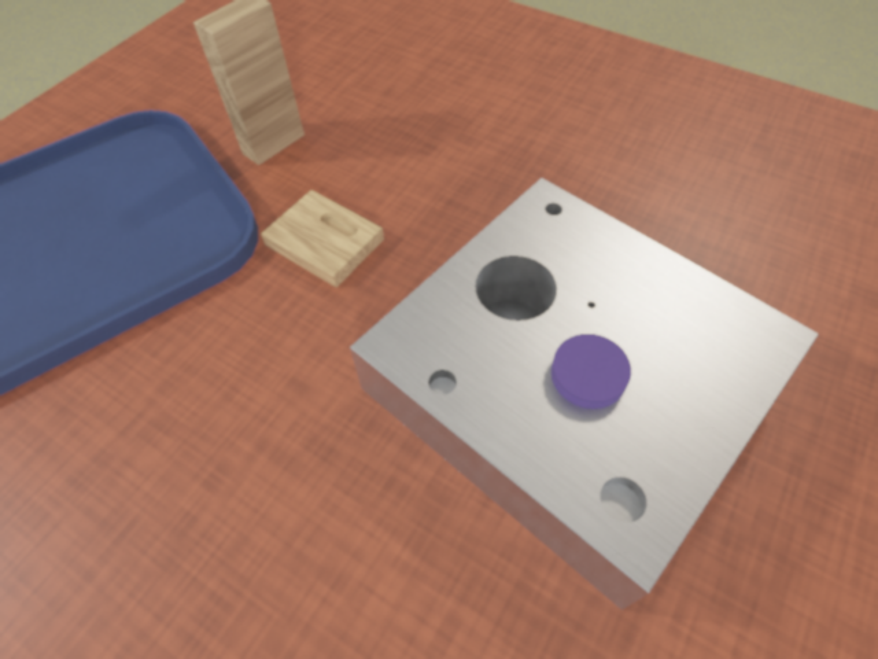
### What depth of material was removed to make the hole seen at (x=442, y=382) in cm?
0.8

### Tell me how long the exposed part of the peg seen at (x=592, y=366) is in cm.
0.8

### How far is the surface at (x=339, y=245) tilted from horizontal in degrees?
0

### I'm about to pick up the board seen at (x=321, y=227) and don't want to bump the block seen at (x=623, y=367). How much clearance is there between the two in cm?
6.5

